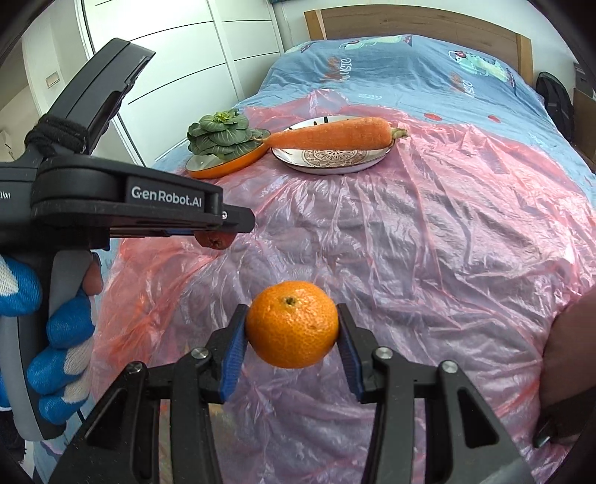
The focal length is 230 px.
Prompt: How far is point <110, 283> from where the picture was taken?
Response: 9.2 inches or so.

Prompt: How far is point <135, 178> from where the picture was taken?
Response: 2.5 inches or so.

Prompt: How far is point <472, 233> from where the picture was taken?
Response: 6.1 inches or so.

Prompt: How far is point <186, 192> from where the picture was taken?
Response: 3.3 inches or so.

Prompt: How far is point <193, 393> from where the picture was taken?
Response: 2.2 inches or so.

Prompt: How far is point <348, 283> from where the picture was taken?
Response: 6.7 inches or so.

